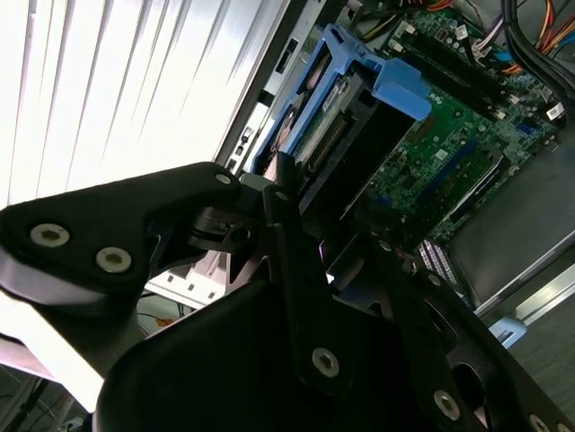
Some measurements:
How far from the camera would you say the surface at column 282, row 269 is (centimetres)? A rough figure will do. about 8cm
Is it the case that the surface at column 393, row 44 lies farther from the camera than the surface at column 407, row 327? Return a boolean. true
What is the range offset of the surface at column 505, row 181 behind the surface at column 295, row 279 (centimetres)? A rough figure will do. about 40cm
what is distance between the surface at column 282, row 269 and the surface at column 106, row 239
Give it in centimetres. A rough figure will do. about 4cm
At what distance from the camera does the surface at column 235, row 360 appear (centimetres)? A rough figure will do. about 6cm
